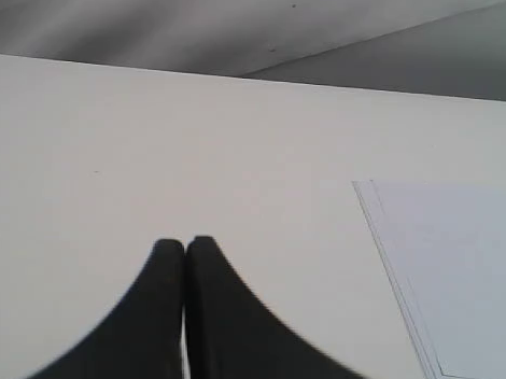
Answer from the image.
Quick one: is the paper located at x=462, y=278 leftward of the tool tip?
no
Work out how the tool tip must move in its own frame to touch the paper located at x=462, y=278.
20.3 centimeters right, 14.7 centimeters down, 23.2 centimeters forward
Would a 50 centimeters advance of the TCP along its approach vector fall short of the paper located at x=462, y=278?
no
